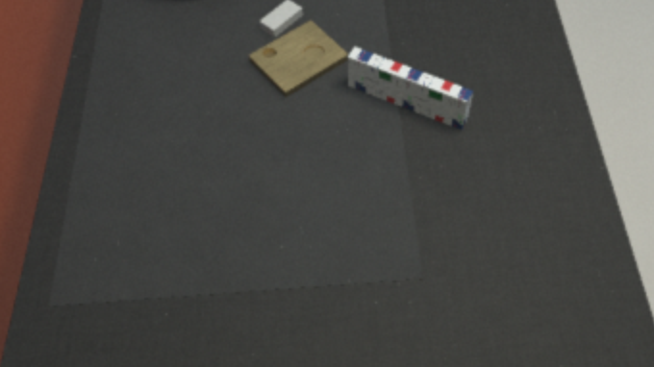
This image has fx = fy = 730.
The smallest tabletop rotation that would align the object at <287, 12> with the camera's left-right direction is 49 degrees.
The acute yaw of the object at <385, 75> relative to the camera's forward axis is 59 degrees.
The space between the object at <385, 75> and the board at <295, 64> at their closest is 3 centimeters.
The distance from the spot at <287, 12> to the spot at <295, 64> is 11 centimeters.
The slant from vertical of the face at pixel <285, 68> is 89 degrees.
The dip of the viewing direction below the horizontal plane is 57 degrees.
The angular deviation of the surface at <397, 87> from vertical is 1 degree.
